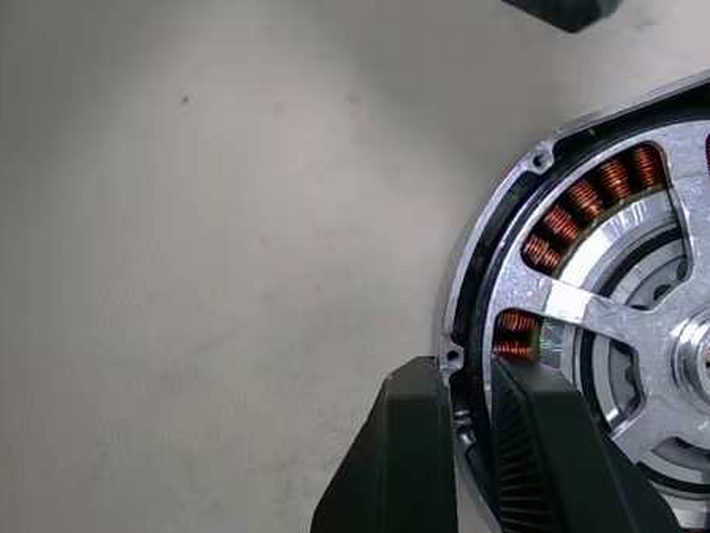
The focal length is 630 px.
> Pick the nearer of the spot at pixel [581, 464] and the spot at pixel [317, 443].
The spot at pixel [581, 464]
> How far back from the lens is the motor housing at [615, 177] (cm)?
Roughly 11.0 cm
> What depth does the camera see the spot at pixel [168, 160] at (cm)?
Roughly 12.9 cm
> is the spot at pixel [677, 174] further away than 22 cm from cam
(Y/N)
N
> Range to the spot at pixel [252, 16] (cm)?
Roughly 13.2 cm
> Tell me how far into the scene the spot at pixel [48, 416] sits, measured from the camera. [cm]
Roughly 12.0 cm
> distance the motor housing at [615, 177] and the spot at pixel [168, 160]
[cm]
Roughly 8.7 cm
